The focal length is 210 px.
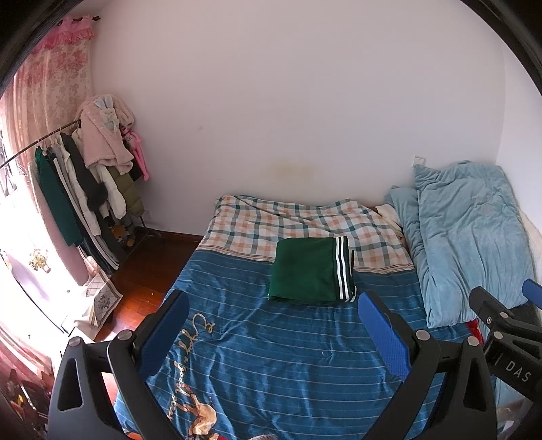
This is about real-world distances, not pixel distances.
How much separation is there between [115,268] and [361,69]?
1.934m

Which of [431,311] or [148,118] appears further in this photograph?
[148,118]

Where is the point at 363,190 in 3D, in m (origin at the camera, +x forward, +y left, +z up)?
(1.164, -0.574, 0.236)

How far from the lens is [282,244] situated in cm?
78.7

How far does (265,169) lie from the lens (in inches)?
47.79

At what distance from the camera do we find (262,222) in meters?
1.118

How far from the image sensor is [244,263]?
0.913 meters

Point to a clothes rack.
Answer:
(85, 182)

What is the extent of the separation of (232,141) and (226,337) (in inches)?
40.27

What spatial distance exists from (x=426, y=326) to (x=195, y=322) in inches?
35.44

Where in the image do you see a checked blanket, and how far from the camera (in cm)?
(298, 223), 113.3 cm

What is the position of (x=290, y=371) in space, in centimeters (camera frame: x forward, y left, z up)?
(54.1, -6.4, -45.0)

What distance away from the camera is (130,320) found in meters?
1.142

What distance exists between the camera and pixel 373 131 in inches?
36.82

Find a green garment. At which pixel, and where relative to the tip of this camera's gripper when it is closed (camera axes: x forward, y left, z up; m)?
(307,269), offset (0.557, -0.125, -0.102)

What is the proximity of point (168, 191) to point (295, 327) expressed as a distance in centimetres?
134.3

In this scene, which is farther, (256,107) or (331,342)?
(256,107)

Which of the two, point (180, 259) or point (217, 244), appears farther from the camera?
point (180, 259)

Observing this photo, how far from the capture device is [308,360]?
0.568m

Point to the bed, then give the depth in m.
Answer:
[271, 355], 0.588 m

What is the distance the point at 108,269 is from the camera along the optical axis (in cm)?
112.7
